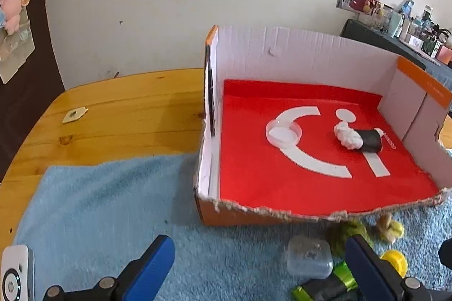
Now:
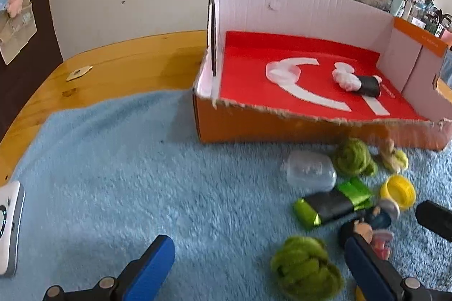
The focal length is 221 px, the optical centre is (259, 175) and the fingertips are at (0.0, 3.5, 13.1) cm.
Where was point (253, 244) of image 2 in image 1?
out of view
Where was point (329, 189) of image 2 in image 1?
[326, 276]
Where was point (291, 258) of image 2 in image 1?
out of view
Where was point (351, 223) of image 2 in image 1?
out of view
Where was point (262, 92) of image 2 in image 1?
[263, 162]
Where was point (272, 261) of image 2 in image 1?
out of view
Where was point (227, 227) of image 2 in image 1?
out of view
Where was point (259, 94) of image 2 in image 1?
[259, 165]
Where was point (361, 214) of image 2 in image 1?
[353, 297]
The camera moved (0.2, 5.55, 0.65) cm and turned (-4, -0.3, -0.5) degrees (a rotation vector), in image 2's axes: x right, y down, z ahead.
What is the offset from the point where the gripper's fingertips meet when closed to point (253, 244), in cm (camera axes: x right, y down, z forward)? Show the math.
Match in image 1: out of view, so can't triangulate
Estimated depth ≈ 13.1 cm
Right of the camera = (x − centre x) × depth / focal length = (253 − 259) × 13.1 / 221 = -0.4 cm
Down from the camera = (y − centre y) × depth / focal length = (244 − 175) × 13.1 / 221 = 4.1 cm
From the fingertips = (right, down, depth) − fingertips = (-0.4, 4.1, 13.1) − (0.0, 3.5, 13.1) = (-0.4, 0.6, 0.0) cm
Between the fingers? yes
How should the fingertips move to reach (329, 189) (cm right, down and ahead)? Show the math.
Match in image 1: (326, 276)
Lens distortion: too large to triangulate
Estimated depth ≈ 14.4 cm
Right of the camera = (x − centre x) × depth / focal length = (329 − 259) × 14.4 / 221 = 4.6 cm
Down from the camera = (y − centre y) × depth / focal length = (189 − 175) × 14.4 / 221 = 0.9 cm
From the fingertips = (right, down, depth) − fingertips = (4.6, 0.9, 14.4) − (0.0, 3.5, 13.1) = (4.6, -2.6, 1.3) cm
Between the fingers? no
